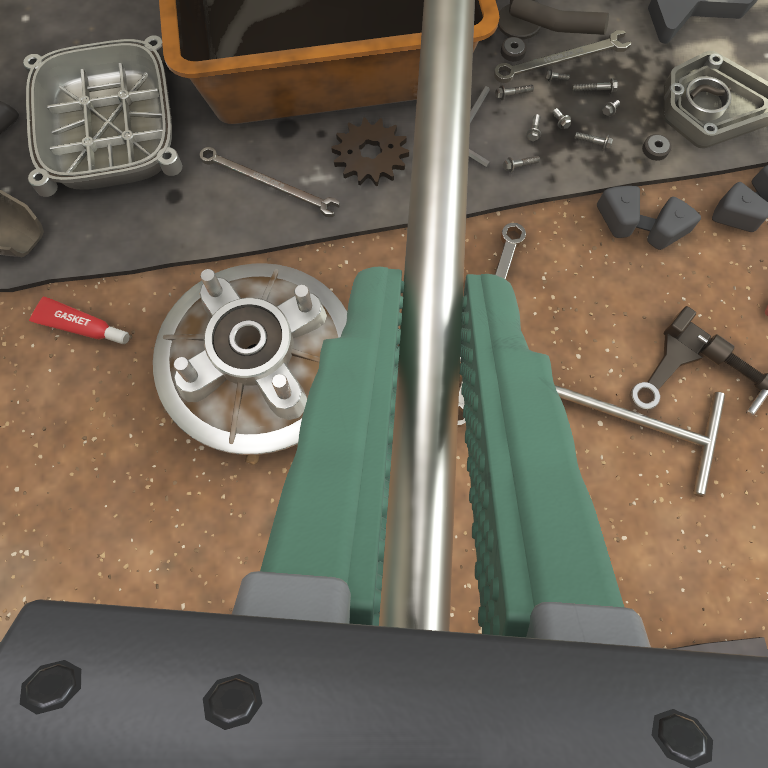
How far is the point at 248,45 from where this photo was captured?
574 millimetres

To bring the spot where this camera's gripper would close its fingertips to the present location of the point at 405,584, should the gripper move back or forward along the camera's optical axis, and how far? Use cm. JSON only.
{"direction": "back", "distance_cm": 3.3}

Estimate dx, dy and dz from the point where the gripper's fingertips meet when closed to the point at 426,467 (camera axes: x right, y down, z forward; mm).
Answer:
(-3, 38, -26)

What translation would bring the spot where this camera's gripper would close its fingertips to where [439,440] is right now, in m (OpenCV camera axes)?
(0.000, 0.032, -0.023)

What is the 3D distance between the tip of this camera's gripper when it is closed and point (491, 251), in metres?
0.391

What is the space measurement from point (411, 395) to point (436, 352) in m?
0.011

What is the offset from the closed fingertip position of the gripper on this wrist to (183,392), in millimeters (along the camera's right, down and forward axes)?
(-144, 26, 281)

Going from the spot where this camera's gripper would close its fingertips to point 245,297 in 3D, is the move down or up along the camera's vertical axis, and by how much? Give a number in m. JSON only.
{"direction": "up", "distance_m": 0.041}

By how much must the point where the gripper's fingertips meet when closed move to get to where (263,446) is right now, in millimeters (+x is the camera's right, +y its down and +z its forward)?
(-93, 62, 290)

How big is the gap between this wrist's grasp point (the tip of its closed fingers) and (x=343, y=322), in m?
0.324

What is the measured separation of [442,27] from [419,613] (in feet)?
0.483

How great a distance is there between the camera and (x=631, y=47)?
601 mm

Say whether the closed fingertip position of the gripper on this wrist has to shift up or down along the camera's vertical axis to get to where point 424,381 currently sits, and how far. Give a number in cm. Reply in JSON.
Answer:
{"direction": "down", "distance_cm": 2.0}

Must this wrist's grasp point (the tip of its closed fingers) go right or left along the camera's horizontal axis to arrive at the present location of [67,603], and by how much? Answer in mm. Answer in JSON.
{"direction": "left", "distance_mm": 41}

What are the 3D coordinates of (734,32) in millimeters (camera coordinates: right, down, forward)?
(315, -316, 607)

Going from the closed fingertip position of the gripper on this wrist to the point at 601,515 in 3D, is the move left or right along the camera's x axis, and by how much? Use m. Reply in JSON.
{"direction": "right", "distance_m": 0.140}

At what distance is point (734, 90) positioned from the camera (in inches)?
22.87

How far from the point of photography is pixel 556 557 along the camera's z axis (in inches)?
3.32

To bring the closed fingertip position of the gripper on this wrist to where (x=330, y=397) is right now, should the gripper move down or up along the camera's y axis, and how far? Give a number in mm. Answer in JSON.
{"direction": "down", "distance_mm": 22}
